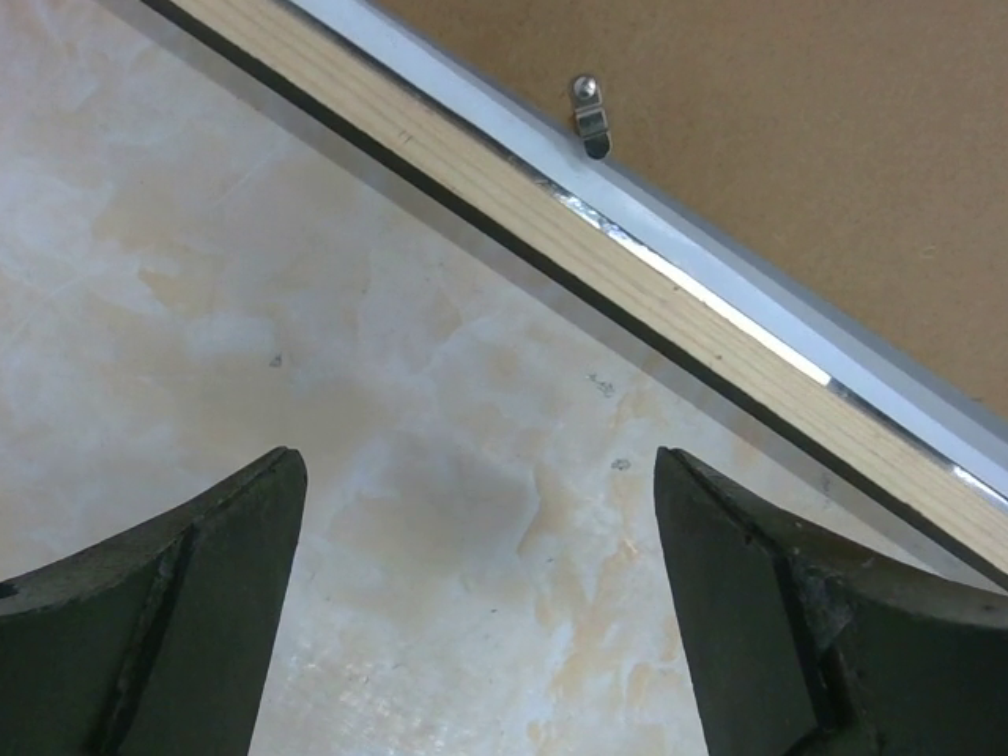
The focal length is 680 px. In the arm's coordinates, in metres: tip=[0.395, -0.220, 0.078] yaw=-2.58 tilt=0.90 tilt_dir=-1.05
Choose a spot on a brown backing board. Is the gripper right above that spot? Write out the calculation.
Brown backing board: at (895, 137)
Going straight down, the gripper lands at: (466, 446)
Gap right in the image ≈ 0.134 m
Gap up in the image ≈ 0.097 m
Image right, in the arm's axes = (cos(yaw), sin(yaw)) = (cos(-2.58), sin(-2.58)) = (-0.846, -0.533)
Image up, in the arm's axes = (-sin(yaw), cos(yaw)) = (0.533, -0.846)
Move = gap right × image right + gap up × image up = 0.134 × (-0.846, -0.533) + 0.097 × (0.533, -0.846) = (-0.062, -0.153) m
Goal = tip + move = (0.395, -0.220) + (-0.062, -0.153) = (0.333, -0.373) m
Length of the move = √((-0.062)² + (-0.153)²) = 0.165 m
Lined up (within 0.02 m)? 0.165 ≥ 0.02, so no
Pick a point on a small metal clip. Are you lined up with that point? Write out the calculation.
Small metal clip: at (585, 93)
Going straight down, the gripper lands at: (466, 446)
Gap right in the image ≈ 0.034 m
Gap up in the image ≈ 0.104 m
Image right, in the arm's axes = (cos(yaw), sin(yaw)) = (cos(-2.58), sin(-2.58)) = (-0.846, -0.533)
Image up, in the arm's axes = (-sin(yaw), cos(yaw)) = (0.533, -0.846)
Move = gap right × image right + gap up × image up = 0.034 × (-0.846, -0.533) + 0.104 × (0.533, -0.846) = (0.027, -0.106) m
Goal = tip + move = (0.395, -0.220) + (0.027, -0.106) = (0.422, -0.326) m
Length of the move = √(0.027² + (-0.106)²) = 0.109 m
Lined up (within 0.02 m)? 0.109 ≥ 0.02, so no
